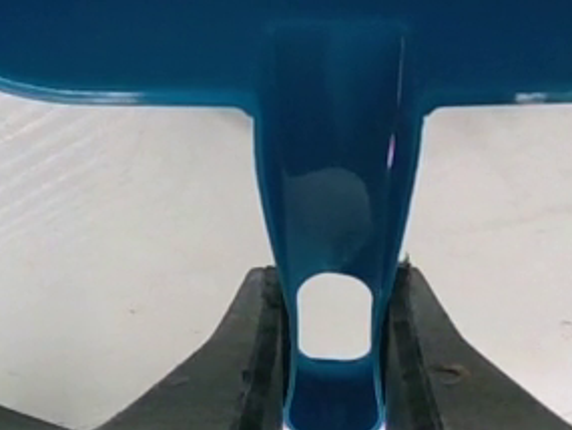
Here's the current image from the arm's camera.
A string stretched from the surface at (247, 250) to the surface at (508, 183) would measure 6 cm.
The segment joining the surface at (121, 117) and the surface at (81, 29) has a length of 6 cm.
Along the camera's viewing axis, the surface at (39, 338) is 24 cm out.
